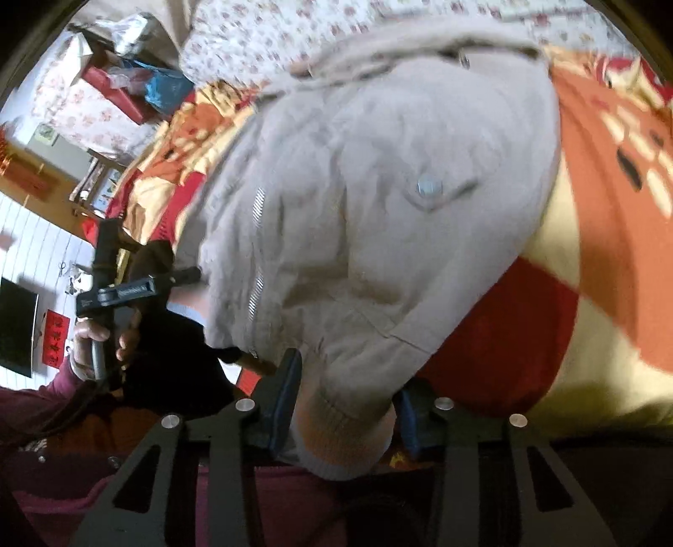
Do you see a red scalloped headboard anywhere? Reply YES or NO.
NO
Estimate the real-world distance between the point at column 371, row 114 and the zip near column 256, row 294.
~0.186 m
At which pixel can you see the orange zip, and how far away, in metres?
I can't tell, because I don't see any orange zip.
